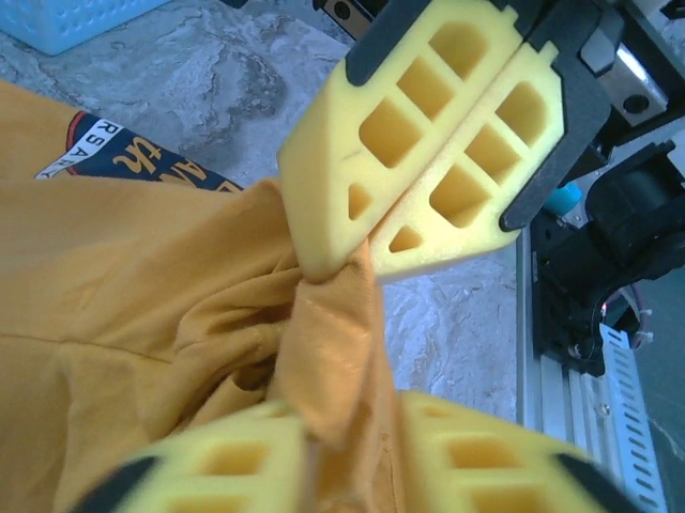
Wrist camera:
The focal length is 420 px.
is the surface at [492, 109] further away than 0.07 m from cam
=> Yes.
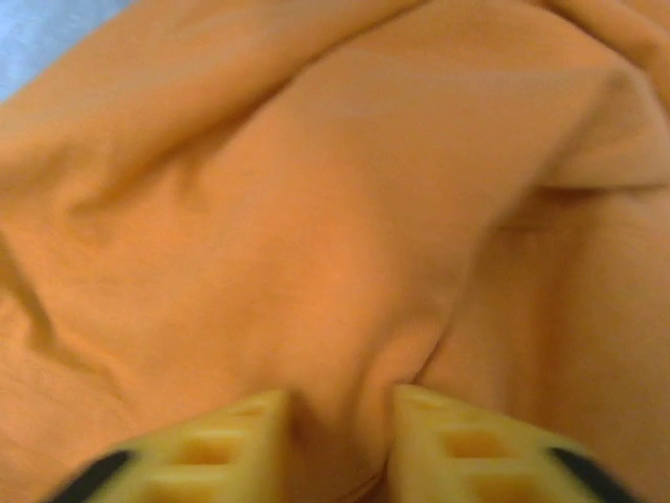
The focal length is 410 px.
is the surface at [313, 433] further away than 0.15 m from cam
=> No.
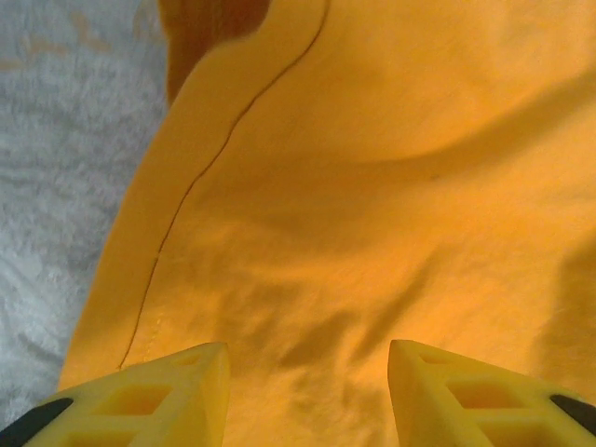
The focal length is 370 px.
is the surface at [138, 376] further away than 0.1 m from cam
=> No.
